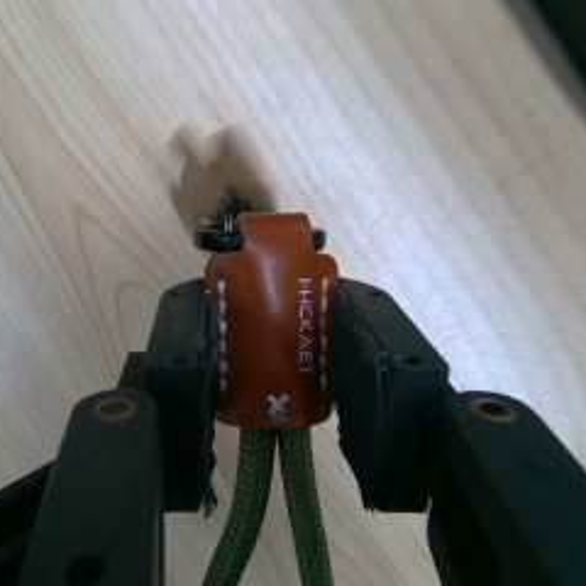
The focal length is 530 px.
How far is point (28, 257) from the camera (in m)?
0.179
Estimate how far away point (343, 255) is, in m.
0.176
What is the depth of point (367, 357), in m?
0.079
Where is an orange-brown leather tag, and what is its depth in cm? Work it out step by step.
Location: (272, 282)
Edge pixels: (271, 216), (271, 428)
Size in the image = 428 - 216 = 212 px
True size ≈ 3.8 cm
Depth = focal length * true size / size in the image = 530 * 3.8 / 212 = 9.5 cm
